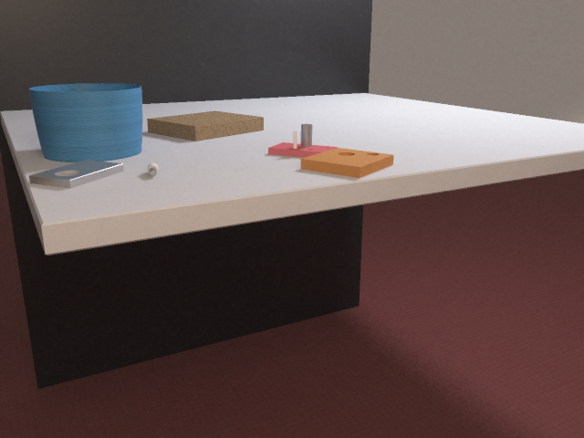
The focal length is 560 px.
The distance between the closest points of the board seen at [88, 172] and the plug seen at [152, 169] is 3.2 cm.
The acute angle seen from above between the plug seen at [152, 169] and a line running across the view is 76°.
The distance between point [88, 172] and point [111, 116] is 11.6 cm.
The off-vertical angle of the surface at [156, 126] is 0°.
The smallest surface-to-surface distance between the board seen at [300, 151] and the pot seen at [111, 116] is 17.7 cm.
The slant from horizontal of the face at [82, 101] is 89°.
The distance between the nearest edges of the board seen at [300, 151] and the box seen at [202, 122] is 14.0 cm.
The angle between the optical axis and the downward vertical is 72°.
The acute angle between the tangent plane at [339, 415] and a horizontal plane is 0°.
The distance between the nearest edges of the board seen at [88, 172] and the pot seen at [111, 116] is 2.8 cm.
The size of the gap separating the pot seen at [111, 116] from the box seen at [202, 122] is 8.7 cm.
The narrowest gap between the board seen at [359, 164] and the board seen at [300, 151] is 0.4 cm.
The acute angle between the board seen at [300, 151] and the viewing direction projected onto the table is 66°.
